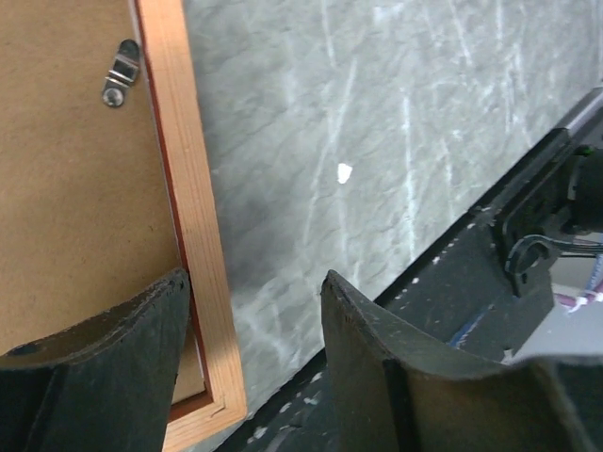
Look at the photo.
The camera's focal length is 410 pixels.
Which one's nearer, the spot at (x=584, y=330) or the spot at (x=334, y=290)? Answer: That would be the spot at (x=334, y=290).
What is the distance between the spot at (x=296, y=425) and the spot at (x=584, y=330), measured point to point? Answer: They're about 32.0 centimetres apart.
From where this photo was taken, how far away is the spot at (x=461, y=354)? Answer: 7.9 centimetres, roughly.
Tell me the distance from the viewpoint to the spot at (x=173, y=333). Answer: 12.4 centimetres.
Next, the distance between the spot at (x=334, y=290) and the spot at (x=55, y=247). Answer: Roughly 9.3 centimetres in a straight line.
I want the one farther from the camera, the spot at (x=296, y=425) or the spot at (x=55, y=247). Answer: The spot at (x=296, y=425) is the farther one.
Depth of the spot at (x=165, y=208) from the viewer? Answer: Roughly 14.9 centimetres.
